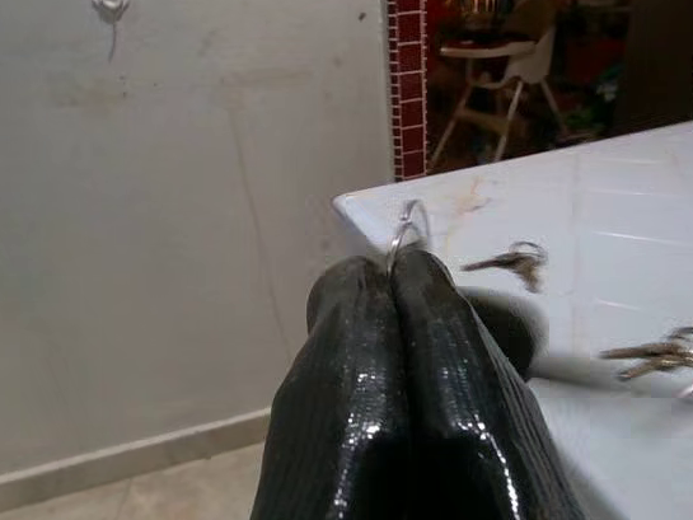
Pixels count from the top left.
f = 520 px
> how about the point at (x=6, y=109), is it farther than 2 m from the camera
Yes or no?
no
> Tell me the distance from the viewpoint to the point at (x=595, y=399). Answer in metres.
0.295 m
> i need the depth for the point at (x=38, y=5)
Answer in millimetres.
827 mm
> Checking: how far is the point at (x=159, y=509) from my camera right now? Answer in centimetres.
108.6 cm
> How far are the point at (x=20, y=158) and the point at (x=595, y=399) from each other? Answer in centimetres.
95.6 cm
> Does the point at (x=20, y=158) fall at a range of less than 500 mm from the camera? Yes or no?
no
